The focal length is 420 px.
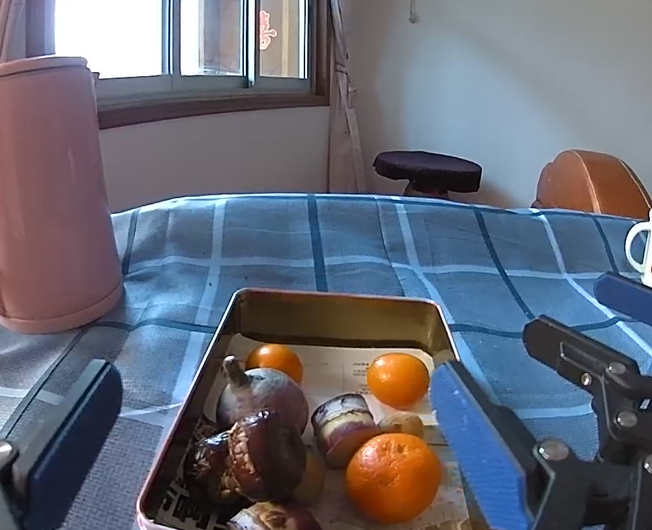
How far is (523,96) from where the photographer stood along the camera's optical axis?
2145 mm

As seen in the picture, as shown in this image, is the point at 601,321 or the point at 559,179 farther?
the point at 559,179

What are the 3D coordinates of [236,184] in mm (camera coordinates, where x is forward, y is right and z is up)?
(1724, -385, 347)

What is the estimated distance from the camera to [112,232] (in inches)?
13.77

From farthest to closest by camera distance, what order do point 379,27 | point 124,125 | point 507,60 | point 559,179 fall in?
point 379,27 → point 507,60 → point 559,179 → point 124,125

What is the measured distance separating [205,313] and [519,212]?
414 mm

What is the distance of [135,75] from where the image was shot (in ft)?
3.829

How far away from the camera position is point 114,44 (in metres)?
1.080

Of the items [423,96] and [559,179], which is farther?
[423,96]

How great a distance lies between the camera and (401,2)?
220.6 centimetres

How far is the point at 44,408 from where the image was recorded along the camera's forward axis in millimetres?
204

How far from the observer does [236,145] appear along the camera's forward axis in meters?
1.666

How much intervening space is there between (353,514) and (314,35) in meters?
2.427

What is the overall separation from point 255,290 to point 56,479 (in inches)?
9.20

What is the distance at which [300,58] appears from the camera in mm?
2160

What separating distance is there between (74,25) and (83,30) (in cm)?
4.2

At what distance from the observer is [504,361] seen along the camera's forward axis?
0.300 meters

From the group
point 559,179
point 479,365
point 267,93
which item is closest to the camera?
point 479,365

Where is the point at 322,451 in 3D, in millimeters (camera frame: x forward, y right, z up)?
(202, 1, -98)

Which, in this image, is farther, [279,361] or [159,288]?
[159,288]

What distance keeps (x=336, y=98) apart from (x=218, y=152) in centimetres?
108.1

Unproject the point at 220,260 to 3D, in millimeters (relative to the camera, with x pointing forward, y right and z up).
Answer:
(406, -106, 4)

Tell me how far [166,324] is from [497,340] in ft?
0.912
